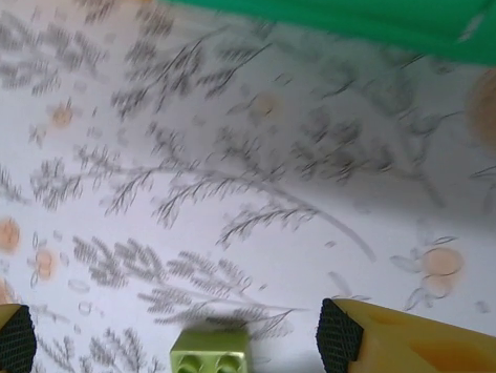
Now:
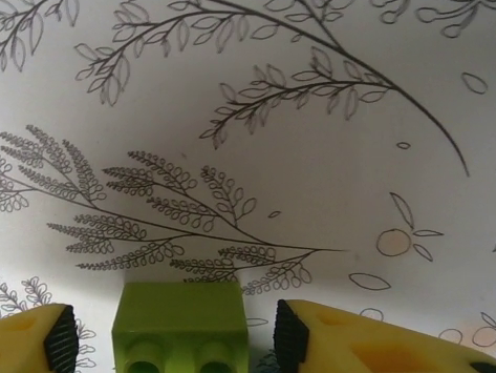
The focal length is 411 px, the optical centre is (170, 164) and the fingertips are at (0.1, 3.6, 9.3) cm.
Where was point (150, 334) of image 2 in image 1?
[190, 354]
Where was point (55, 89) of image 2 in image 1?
[141, 221]
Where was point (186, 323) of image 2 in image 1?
[210, 348]
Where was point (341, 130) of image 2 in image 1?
[292, 237]
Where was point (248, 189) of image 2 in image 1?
[246, 271]
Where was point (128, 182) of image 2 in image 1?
[180, 269]
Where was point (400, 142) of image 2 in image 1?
[327, 242]
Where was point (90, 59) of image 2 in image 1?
[158, 205]
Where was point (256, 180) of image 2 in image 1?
[250, 266]
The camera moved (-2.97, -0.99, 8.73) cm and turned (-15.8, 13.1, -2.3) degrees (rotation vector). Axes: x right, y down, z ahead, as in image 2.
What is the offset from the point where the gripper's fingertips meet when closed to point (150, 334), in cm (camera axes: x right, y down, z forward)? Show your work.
Match in image 1: (190, 354)
Lens distortion: small
Corrected for the turn = (190, 354) rotated by (15.8, -13.1, 2.3) degrees = (92, 229)
Disparity in y = 229 − 334 = -105 px
Pixels from centre = 229 − 164 = 65 px
Depth = (focal length × move down − pixels from centre × move ahead) ÷ disparity = (411 × (-0.99) − 65 × 8.73) ÷ (-105) = (-406.89 − 567.45) ÷ (-105) = -974.34 ÷ (-105) = 9.3 cm
Right of the camera = (x − centre x) × depth ÷ focal length = (150 − 170) × 9.3 ÷ 411 = -0.5 cm
Down from the camera = (y − centre y) × depth ÷ focal length = (334 − 164) × 9.3 ÷ 411 = 3.8 cm
From the fingertips = (right, down, depth) − fingertips = (-0.5, 3.8, 9.3) − (0.1, 3.6, 9.3) = (-0.6, 0.2, 0.0) cm
If I closed now, would that point be between the fingertips? yes
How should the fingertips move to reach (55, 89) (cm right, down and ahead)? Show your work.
Match in image 1: (141, 221)
Lens distortion: small
Corrected for the turn = (141, 221) rotated by (15.8, -13.1, 2.3) degrees = (43, 103)
Disparity in y = 103 − 89 = 14 px
Pixels from centre = 103 − 164 = -61 px
Depth = (focal length × move down − pixels from centre × move ahead) ÷ disparity = (411 × (-0.99) − (-61) × 8.73) ÷ 14 = (-406.89 − (-532.53)) ÷ 14 = 125.64 ÷ 14 = 9.0 cm
Right of the camera = (x − centre x) × depth ÷ focal length = (55 − 170) × 9.0 ÷ 411 = -2.5 cm
Down from the camera = (y − centre y) × depth ÷ focal length = (89 − 164) × 9.0 ÷ 411 = -1.6 cm
From the fingertips = (right, down, depth) − fingertips = (-2.5, -1.6, 9.0) − (0.1, 3.6, 9.3) = (-2.6, -5.2, -0.3) cm
If I closed now, would that point be between the fingertips? no
